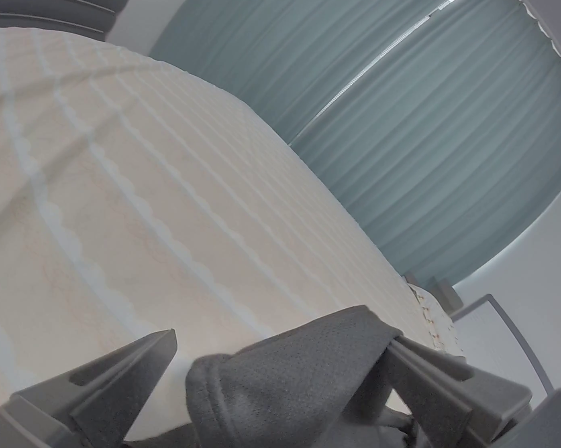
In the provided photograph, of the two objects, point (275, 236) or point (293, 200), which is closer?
point (275, 236)

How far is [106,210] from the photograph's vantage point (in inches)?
5.44

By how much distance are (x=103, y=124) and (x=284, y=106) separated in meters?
1.354

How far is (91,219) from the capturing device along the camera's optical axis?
0.404 ft

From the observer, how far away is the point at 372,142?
4.141 ft

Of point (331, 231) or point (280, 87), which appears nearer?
point (331, 231)

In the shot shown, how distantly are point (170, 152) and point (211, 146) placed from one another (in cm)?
11.9

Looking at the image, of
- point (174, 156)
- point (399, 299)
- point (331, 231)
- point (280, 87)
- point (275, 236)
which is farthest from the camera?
point (280, 87)

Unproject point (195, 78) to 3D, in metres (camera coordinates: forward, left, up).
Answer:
(0.677, 0.324, 0.571)

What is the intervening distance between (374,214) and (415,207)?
303 millimetres

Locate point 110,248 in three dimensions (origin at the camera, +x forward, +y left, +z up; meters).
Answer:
(0.124, 0.124, -0.017)

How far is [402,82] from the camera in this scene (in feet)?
3.551

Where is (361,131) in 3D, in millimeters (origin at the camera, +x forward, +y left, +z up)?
(1259, -533, 608)

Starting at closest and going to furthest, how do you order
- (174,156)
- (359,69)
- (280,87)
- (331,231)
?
(174,156) → (331,231) → (359,69) → (280,87)

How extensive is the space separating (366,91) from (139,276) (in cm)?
151.8

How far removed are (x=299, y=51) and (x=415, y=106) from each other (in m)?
0.847

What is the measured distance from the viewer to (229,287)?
0.189 metres

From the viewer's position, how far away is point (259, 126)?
89.6cm

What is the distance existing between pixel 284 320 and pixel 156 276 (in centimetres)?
14.0

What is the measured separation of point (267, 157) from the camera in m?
0.618

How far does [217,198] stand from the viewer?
10.69 inches

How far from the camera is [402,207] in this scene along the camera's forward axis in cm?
133.7
